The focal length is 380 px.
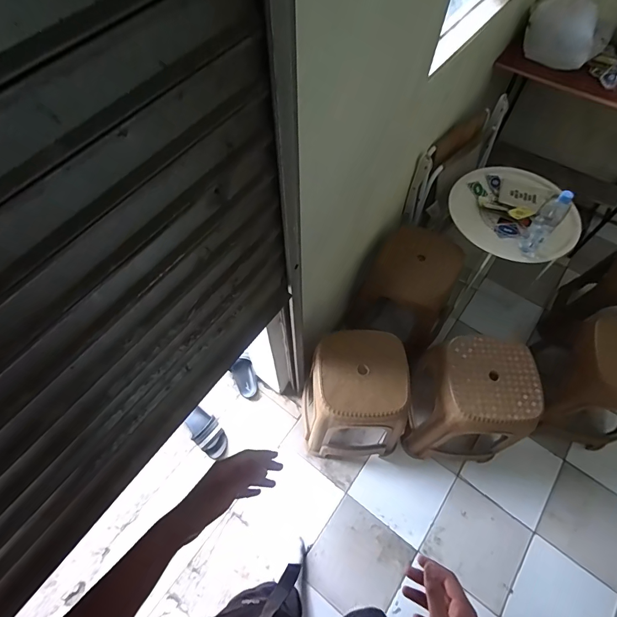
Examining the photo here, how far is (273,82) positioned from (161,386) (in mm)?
480

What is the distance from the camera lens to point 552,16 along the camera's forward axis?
1303 millimetres

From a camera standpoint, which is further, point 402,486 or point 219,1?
point 402,486

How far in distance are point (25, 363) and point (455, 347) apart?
3.519 feet

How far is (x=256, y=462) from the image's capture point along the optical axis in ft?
1.774

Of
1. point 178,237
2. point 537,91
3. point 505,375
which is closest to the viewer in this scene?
point 178,237

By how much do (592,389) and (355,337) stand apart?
757 millimetres

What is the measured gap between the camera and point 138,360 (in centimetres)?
53.1

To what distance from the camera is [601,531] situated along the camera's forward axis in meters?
1.312

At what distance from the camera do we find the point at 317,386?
1116mm

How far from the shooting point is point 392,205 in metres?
1.357

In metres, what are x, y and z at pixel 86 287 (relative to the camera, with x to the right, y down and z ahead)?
(-0.227, -0.021, 0.385)

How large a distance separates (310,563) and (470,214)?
52.14 inches

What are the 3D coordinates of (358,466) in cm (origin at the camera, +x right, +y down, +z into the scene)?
(18.5, 58.3, 139.1)

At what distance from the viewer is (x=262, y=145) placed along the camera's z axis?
504 millimetres

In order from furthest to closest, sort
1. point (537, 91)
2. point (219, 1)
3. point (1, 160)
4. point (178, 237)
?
point (537, 91) > point (178, 237) > point (219, 1) > point (1, 160)

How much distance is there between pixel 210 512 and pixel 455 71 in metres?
1.321

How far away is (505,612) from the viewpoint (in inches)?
47.39

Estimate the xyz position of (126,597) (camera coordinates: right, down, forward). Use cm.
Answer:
(-20.3, 32.2, 41.8)

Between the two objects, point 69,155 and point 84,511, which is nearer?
point 69,155

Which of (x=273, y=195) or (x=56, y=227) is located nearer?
(x=56, y=227)

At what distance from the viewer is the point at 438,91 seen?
1.136m

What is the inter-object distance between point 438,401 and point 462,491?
47.4 centimetres
